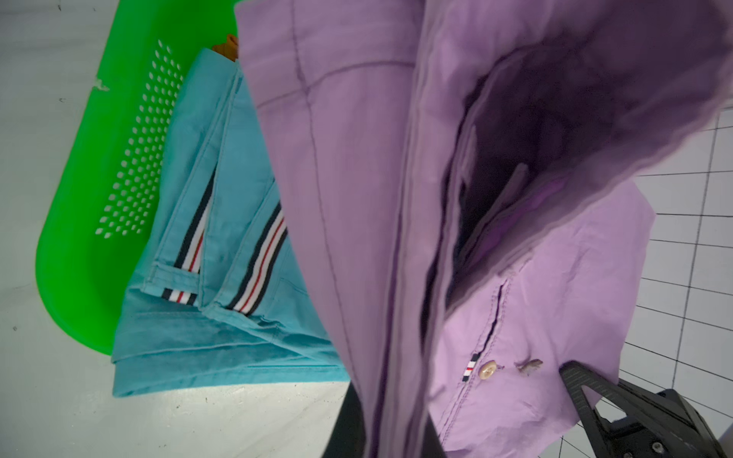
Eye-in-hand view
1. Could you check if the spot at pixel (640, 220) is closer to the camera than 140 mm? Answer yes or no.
No.
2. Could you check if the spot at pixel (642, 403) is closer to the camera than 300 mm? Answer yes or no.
Yes.
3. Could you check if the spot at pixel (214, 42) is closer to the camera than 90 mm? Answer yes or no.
No.
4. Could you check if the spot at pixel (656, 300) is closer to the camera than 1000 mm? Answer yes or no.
Yes.
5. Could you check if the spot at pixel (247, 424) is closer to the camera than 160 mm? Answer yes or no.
No.
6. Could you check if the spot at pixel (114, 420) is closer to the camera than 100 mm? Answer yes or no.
No.
